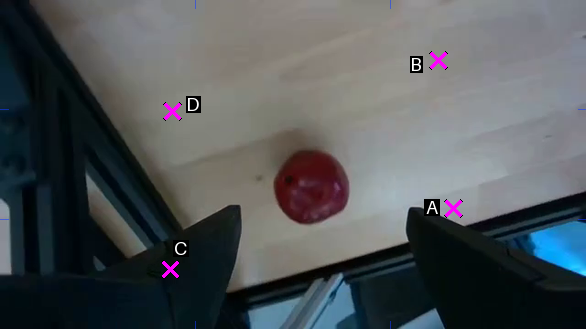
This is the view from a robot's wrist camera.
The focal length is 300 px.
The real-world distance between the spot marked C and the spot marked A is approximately 25.1 cm.
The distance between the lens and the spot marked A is 25.2 cm.
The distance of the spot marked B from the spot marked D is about 16.6 cm.
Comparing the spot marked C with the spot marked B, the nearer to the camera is the spot marked C.
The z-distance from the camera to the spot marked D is 18.1 cm.
